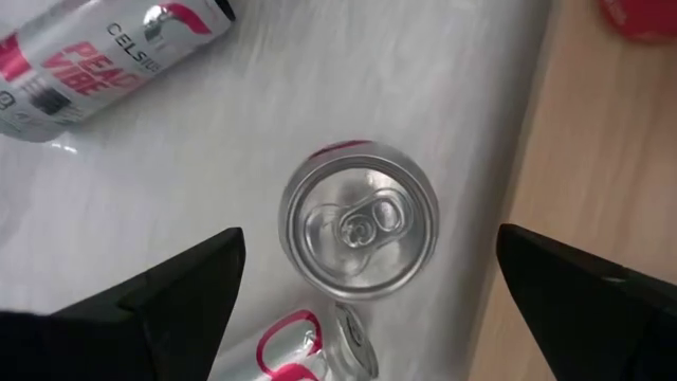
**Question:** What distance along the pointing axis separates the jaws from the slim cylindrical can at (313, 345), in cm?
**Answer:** 5.5cm.

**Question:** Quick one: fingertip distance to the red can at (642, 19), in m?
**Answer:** 0.176m.

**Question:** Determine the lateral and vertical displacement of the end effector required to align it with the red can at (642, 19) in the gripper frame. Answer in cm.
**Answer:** 13.5cm right, 7.4cm up.

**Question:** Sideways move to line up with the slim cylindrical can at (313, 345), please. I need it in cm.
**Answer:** 2.4cm left.

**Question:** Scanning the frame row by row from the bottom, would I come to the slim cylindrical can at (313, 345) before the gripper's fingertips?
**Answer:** Yes.

